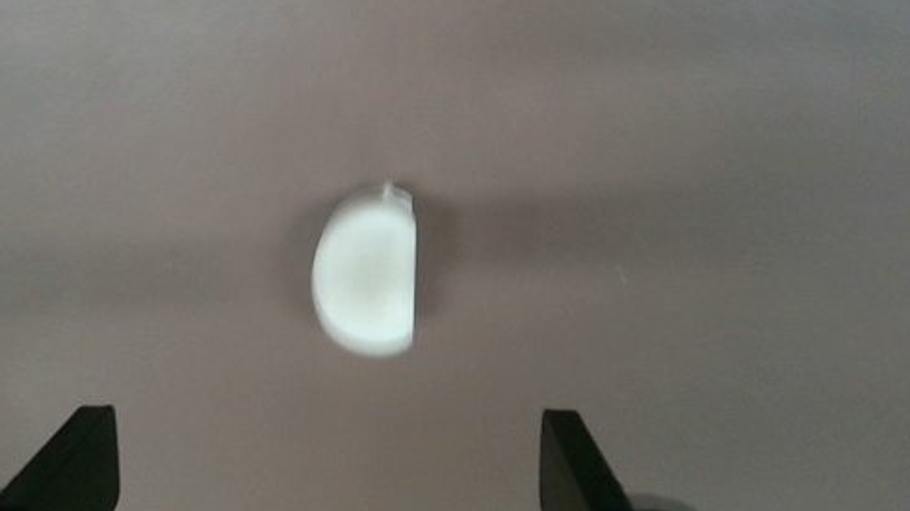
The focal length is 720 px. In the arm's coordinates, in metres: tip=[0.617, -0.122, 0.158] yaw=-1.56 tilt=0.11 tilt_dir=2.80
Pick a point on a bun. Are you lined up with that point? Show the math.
Bun: at (364, 275)
Spot straight below the gripper: (361, 263)
Offset right in the image ≈ 0.001 m
Offset up in the image ≈ -0.006 m
Image right, in the arm's axes = (cos(yaw), sin(yaw)) = (cos(-1.56), sin(-1.56)) = (0.011, -1.000)
Image up, in the arm's axes = (-sin(yaw), cos(yaw)) = (1.000, 0.011)
Move = offset right × image right + offset up × image up = 0.001 × (0.011, -1.000) + (-0.006) × (1.000, 0.011) = (-0.006, -0.001) m
Goal = tip + move = (0.617, -0.122) + (-0.006, -0.001) = (0.611, -0.123) m
Distance to move = √((-0.006)² + (-0.001)²) = 0.006 m
Lined up (within 0.02 m)? 0.006 < 0.02, so yes
